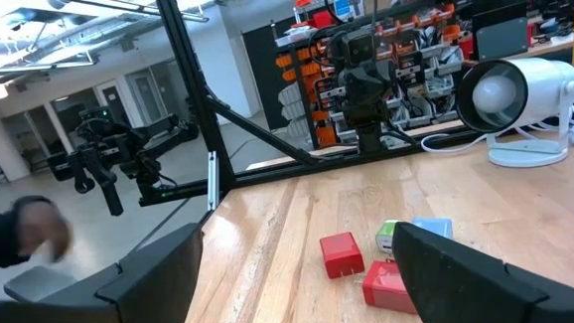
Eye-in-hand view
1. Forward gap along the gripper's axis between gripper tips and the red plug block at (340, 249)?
About 24.4 cm
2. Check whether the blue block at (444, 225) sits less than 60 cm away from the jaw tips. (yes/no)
Yes
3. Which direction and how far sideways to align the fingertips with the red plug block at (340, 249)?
Right: 8.0 cm
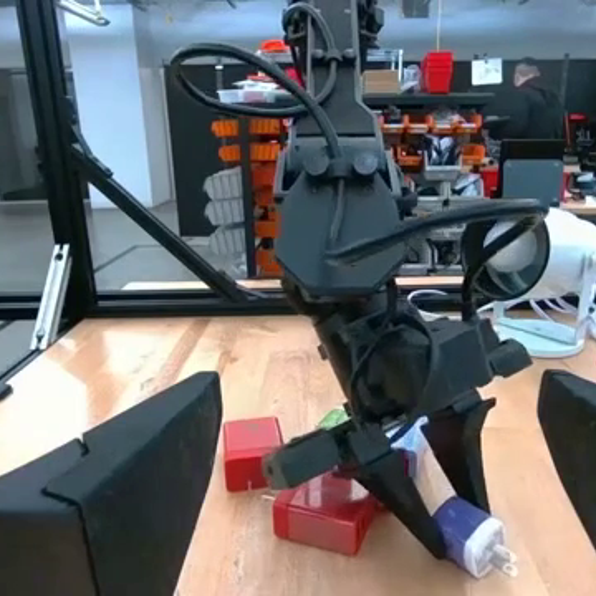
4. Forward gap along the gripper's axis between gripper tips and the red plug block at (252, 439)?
About 23.9 cm
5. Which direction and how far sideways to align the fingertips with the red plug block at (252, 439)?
Left: 6.7 cm
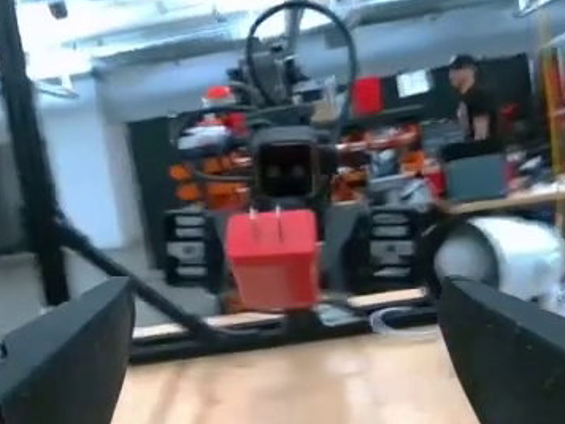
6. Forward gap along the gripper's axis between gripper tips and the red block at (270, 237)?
About 13.7 cm
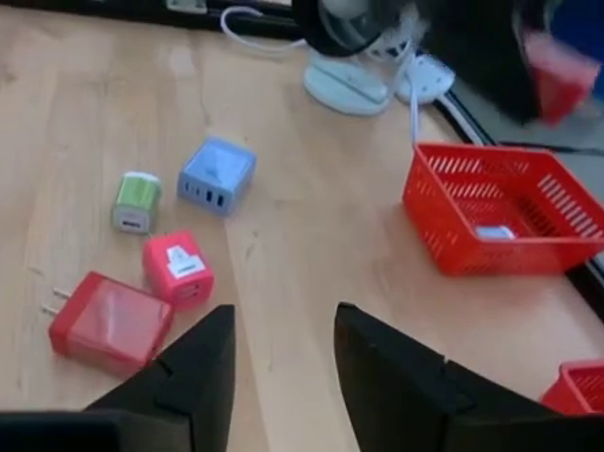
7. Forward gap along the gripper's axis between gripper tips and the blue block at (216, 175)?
About 23.3 cm
